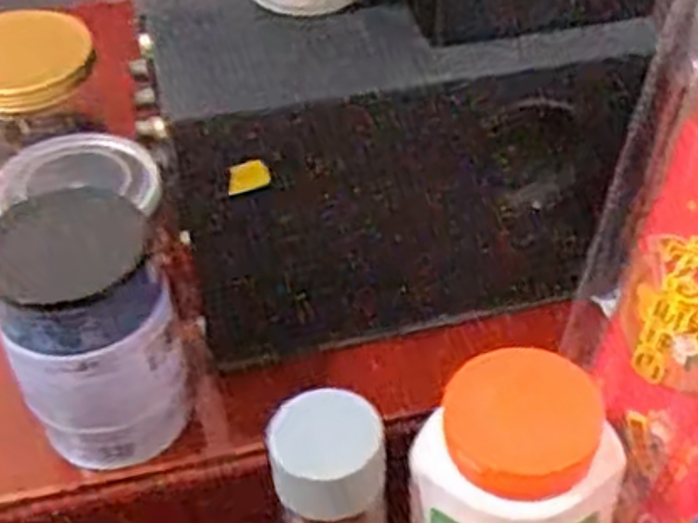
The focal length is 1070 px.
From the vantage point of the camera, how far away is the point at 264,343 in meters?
0.621

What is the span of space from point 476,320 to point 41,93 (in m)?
0.277

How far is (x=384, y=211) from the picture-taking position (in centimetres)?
58.1

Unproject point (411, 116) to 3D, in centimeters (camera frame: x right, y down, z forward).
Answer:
(3.2, -7.2, 53.8)

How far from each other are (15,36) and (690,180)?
0.386 m

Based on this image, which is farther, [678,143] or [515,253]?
[515,253]

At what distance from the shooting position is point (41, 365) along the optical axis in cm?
50.9

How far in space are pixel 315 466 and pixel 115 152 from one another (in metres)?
0.229

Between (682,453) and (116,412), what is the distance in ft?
0.946

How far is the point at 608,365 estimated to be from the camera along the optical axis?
1.881 ft

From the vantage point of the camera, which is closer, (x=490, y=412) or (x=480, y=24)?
(x=490, y=412)

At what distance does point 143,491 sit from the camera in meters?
0.586

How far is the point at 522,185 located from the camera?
581 millimetres

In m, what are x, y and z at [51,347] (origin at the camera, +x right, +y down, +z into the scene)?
(-0.134, 0.039, 0.503)

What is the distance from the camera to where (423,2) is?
0.553 meters

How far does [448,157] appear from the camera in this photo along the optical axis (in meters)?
0.562

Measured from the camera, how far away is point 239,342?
2.024 ft

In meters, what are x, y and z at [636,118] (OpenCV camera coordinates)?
(0.147, -0.073, 0.536)

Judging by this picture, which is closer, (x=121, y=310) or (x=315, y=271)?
(x=121, y=310)

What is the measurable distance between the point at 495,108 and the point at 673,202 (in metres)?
0.102

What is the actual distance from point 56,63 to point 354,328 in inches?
8.90
